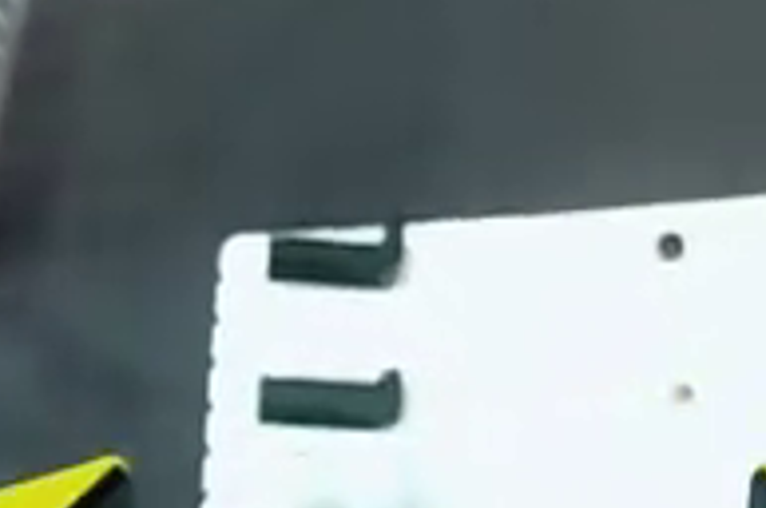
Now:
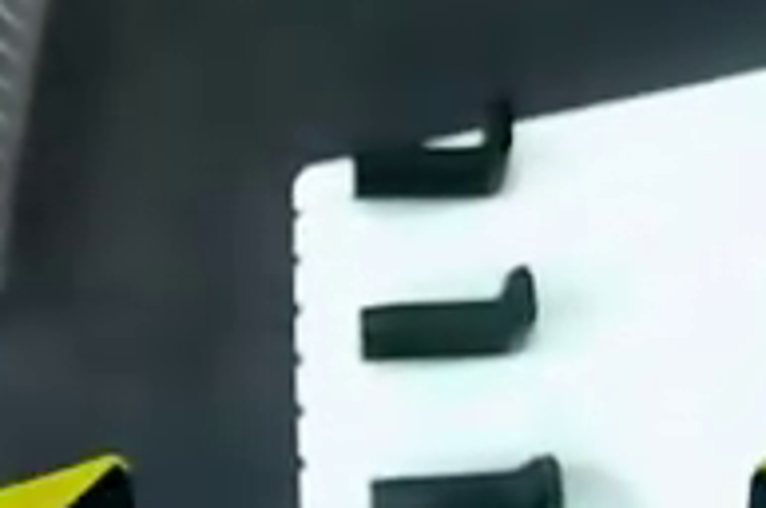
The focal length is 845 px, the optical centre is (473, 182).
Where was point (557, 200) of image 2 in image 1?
[443, 301]
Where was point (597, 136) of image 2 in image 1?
[484, 250]
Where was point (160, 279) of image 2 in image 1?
[102, 313]
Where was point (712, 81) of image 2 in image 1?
[593, 212]
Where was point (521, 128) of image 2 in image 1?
[415, 235]
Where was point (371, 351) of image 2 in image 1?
[265, 414]
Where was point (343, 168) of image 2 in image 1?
[261, 244]
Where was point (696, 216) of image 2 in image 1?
[559, 334]
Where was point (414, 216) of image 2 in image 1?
[318, 297]
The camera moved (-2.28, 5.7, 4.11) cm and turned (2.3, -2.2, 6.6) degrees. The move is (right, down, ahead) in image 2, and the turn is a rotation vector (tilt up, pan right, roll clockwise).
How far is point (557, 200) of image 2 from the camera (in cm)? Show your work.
In image 1: (443, 301)
Lens distortion: small
Without the rotation = (443, 301) rotated by (-2.3, 2.2, -6.6) degrees = (491, 337)
Shift in y = 337 − 200 = 137 px
Pixels from centre = 337 − 182 = 155 px
Depth = (focal length × move down − pixels from centre × move ahead) / shift = (845 × 5.7 − 155 × 4.11) / 137 = (4816.5 − 637.05) / 137 = 4179.45 / 137 = 30.5 cm
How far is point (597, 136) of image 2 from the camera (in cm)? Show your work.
In image 1: (484, 250)
Lens distortion: small
Without the rotation = (484, 250) rotated by (-2.3, 2.2, -6.6) degrees = (526, 281)
Shift in y = 281 − 136 = 145 px
Pixels from centre = 281 − 182 = 99 px
Depth = (focal length × move down − pixels from centre × move ahead) / shift = (845 × 5.7 − 99 × 4.11) / 145 = (4816.5 − 406.89) / 145 = 4409.61 / 145 = 30.4 cm
